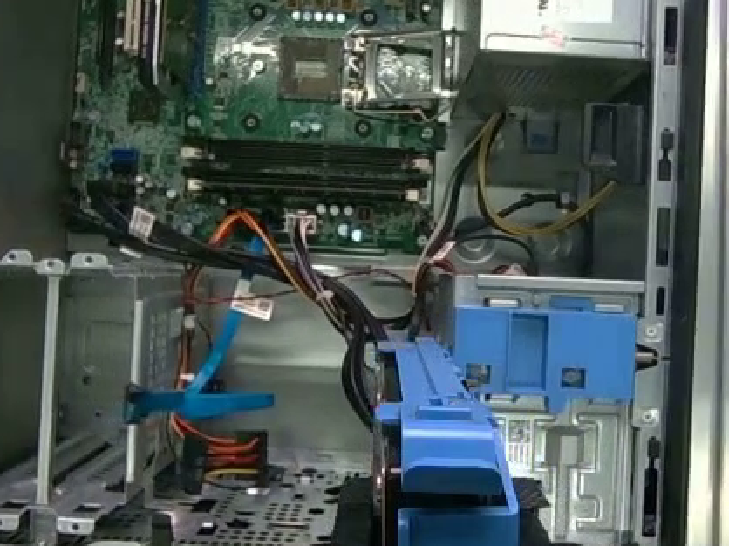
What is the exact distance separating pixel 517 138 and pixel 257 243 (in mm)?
188

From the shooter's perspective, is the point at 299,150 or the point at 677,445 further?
the point at 299,150

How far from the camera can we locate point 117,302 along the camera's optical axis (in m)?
0.48

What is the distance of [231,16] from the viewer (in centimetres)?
46.0

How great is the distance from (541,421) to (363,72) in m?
0.26

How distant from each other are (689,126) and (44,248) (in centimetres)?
36.6

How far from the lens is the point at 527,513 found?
0.14 m

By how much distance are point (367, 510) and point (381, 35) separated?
0.38 metres

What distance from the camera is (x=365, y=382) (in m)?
0.36

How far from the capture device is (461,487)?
122 millimetres

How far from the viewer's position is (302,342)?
0.48 m

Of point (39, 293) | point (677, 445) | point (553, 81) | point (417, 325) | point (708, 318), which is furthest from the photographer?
point (708, 318)

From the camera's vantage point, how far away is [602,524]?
0.32 m

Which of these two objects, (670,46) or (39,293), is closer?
(670,46)

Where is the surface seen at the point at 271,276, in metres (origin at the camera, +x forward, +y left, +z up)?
(0.412, 0.055, -0.002)

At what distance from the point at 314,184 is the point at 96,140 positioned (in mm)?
149

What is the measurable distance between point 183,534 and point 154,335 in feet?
0.33

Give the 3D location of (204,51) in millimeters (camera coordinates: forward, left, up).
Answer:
(459, 106, 148)

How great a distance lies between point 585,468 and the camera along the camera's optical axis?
315mm

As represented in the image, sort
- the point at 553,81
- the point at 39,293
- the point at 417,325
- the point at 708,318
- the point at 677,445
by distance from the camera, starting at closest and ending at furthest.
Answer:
the point at 677,445 < the point at 553,81 < the point at 417,325 < the point at 39,293 < the point at 708,318

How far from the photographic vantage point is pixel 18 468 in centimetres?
38.4

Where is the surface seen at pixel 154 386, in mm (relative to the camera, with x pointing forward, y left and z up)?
(365, 109, -59)

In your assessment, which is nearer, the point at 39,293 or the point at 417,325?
the point at 417,325
